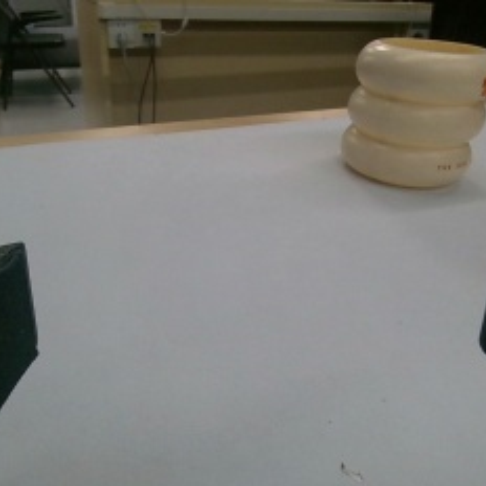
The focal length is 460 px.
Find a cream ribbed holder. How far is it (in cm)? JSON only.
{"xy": [430, 78], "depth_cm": 31.3}
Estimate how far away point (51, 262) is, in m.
0.252
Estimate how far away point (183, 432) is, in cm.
16.4
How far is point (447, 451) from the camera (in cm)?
16.1
